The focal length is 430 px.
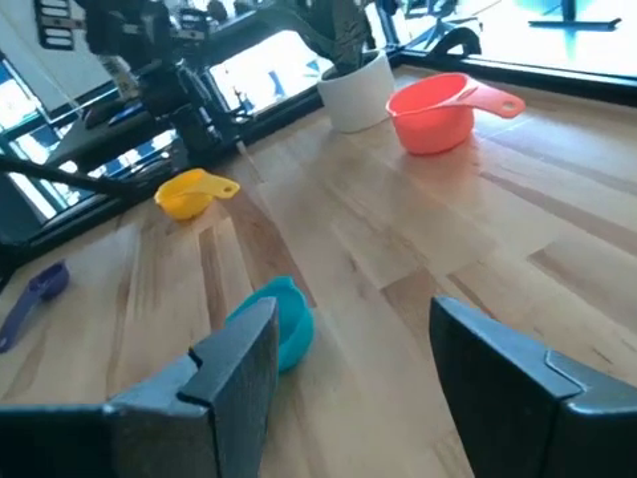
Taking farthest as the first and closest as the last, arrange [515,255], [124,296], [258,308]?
[124,296]
[515,255]
[258,308]

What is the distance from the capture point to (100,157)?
1.043 metres

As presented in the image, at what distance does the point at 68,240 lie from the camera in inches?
27.64

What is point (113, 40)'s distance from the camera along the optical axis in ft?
1.549

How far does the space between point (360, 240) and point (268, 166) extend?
27.8 centimetres

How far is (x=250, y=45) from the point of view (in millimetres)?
1083

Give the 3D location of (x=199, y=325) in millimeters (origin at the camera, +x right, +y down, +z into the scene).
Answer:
(-102, 75, 369)

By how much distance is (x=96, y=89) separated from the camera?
124.97 inches

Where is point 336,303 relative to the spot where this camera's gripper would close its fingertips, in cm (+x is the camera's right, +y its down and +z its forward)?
(0.2, 2.9, 21.2)

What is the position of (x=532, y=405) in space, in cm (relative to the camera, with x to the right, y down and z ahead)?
(3.2, 2.5, 6.4)

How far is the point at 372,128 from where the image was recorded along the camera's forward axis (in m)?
0.567

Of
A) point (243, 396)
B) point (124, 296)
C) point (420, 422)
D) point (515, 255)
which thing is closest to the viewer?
point (243, 396)

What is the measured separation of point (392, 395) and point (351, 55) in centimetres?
43.1

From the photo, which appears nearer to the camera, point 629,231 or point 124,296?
point 629,231

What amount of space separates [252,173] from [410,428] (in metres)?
0.454

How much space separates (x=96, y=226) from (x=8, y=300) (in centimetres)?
16.7

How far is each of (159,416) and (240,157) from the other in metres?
0.675

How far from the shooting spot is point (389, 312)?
0.961ft

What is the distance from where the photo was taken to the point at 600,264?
25.3cm

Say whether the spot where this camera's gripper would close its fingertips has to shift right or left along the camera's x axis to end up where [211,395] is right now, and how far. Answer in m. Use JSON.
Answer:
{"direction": "left", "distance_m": 0.026}

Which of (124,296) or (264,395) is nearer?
(264,395)

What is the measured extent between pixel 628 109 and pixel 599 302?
0.228m

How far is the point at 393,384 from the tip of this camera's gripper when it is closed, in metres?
0.156

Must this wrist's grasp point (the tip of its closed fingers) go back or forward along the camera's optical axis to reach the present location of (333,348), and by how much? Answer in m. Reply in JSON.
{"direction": "forward", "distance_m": 0.179}

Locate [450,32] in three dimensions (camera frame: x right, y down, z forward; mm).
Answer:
(194, -303, 626)

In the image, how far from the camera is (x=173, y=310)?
16.02 inches

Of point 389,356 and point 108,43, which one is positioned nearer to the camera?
point 389,356
